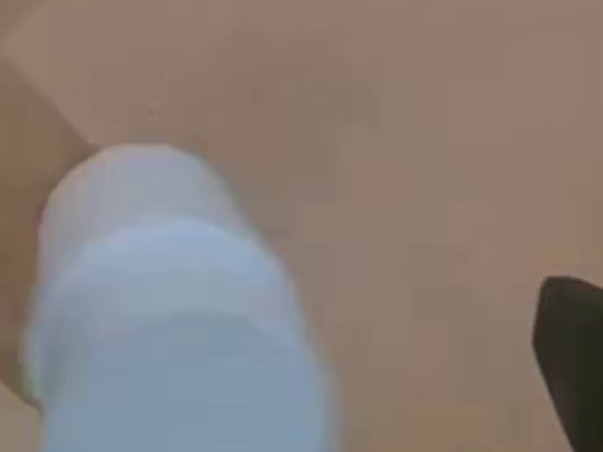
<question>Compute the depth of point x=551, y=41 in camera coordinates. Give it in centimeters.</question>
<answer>16.6 centimeters</answer>
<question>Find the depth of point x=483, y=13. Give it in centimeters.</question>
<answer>16.0 centimeters</answer>
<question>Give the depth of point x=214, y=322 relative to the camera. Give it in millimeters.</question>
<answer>92 millimeters</answer>
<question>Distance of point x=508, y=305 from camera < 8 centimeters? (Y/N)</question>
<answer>N</answer>
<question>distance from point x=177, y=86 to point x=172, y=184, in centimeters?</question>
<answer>2.7 centimeters</answer>
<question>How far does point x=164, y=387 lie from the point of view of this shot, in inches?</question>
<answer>3.7 inches</answer>
